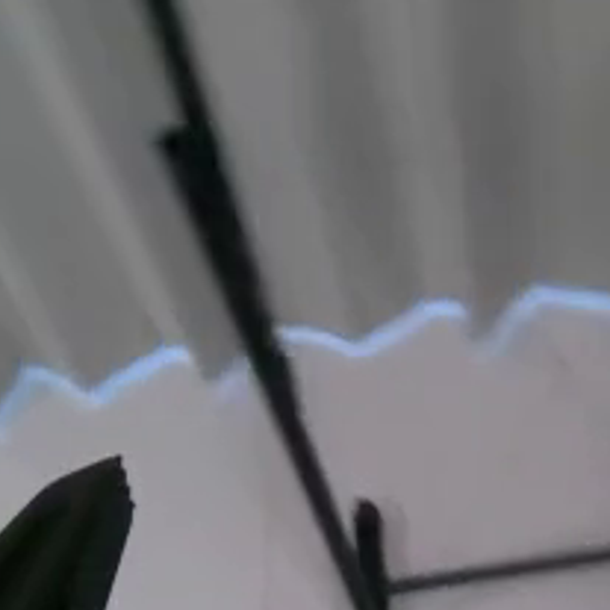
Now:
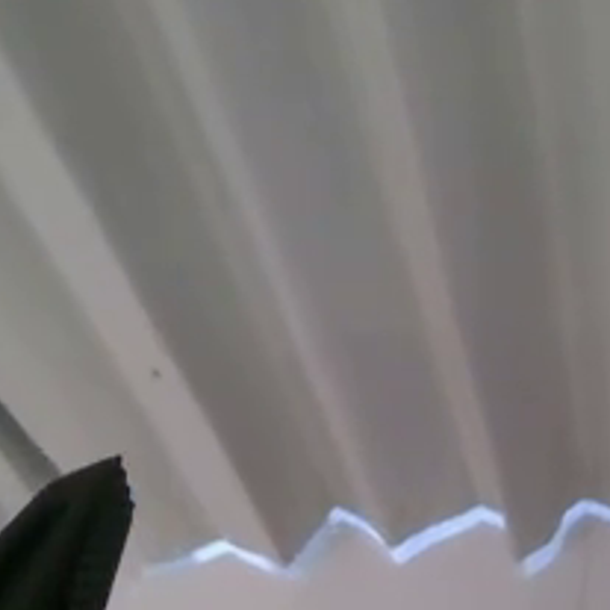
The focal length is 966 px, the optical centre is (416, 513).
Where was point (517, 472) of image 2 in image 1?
[190, 306]
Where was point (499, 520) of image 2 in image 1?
[184, 354]
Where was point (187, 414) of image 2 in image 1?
out of view
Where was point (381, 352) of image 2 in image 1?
[29, 181]
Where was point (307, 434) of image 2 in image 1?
out of view
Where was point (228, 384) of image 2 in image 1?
out of view
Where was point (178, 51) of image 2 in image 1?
out of view
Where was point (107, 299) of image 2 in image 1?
out of view
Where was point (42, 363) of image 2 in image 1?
out of view
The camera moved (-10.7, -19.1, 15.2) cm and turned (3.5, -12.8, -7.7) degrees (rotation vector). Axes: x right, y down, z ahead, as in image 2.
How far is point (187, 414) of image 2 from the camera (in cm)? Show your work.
Match in image 1: out of view, so can't triangulate
Depth: about 120.5 cm
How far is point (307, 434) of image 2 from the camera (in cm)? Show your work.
Match in image 1: out of view, so can't triangulate
Depth: about 127.4 cm
